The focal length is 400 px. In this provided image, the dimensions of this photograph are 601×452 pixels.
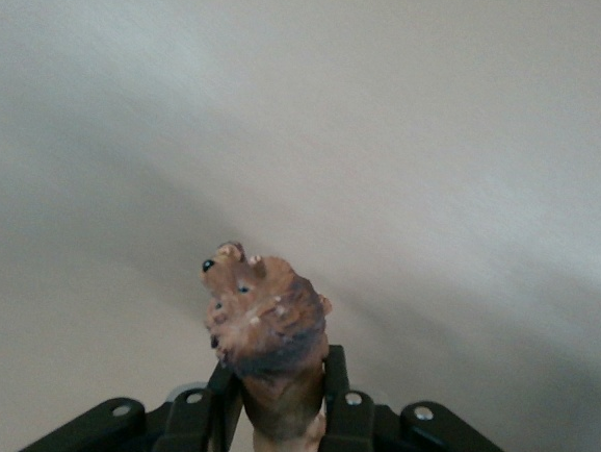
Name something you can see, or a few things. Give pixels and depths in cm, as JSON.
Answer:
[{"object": "reddish-brown lion statue", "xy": [264, 317], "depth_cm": 10.6}]

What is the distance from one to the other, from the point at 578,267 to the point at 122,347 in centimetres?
29.3

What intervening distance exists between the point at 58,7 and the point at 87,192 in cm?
11.1

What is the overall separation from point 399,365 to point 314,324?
16.5 cm

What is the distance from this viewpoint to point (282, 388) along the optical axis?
117 mm

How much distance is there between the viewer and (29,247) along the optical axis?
0.263m

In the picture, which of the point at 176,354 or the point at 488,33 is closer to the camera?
the point at 488,33

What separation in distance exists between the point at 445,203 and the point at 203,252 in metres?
0.152

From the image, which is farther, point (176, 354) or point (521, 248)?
point (176, 354)

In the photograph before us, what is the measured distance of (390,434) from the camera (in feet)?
0.354

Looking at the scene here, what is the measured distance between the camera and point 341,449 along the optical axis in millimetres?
88

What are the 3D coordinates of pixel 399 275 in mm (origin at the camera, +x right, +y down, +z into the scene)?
(61, 31, 247)

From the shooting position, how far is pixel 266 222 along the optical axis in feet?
0.820

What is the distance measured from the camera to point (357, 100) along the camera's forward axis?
23.9 centimetres

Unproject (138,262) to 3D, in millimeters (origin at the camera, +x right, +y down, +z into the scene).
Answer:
(-103, 24, 259)

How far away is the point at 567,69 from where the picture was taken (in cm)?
22.9

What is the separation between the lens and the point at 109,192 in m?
0.256

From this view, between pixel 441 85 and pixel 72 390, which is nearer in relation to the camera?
pixel 441 85
